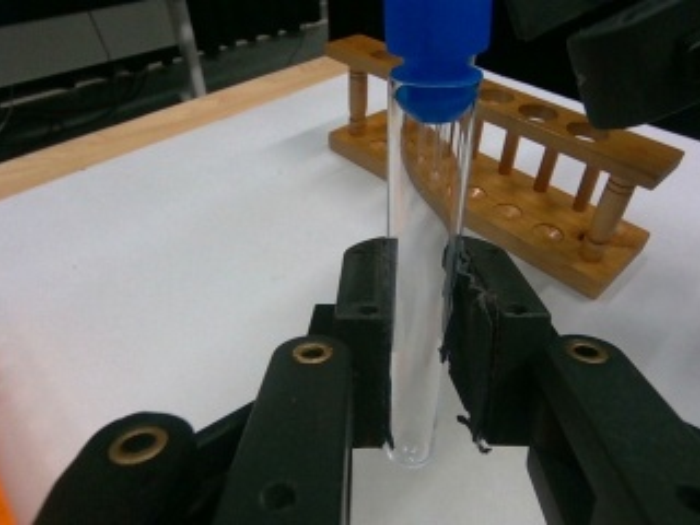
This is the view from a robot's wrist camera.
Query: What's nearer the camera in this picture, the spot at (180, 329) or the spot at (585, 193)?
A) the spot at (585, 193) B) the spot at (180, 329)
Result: B
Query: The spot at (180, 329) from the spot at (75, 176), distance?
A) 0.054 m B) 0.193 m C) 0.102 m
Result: B
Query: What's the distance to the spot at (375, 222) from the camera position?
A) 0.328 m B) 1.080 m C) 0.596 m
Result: A
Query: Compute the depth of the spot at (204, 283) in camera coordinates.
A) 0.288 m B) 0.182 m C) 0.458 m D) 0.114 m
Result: A
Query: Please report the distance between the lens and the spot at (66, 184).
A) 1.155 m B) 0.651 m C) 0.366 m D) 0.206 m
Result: C
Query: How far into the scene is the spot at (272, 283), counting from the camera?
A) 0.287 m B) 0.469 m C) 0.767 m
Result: A
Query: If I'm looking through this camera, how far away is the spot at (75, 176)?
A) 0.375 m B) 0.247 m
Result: A
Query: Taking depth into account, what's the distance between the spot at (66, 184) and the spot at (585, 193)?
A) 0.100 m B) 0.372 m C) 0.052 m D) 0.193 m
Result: B
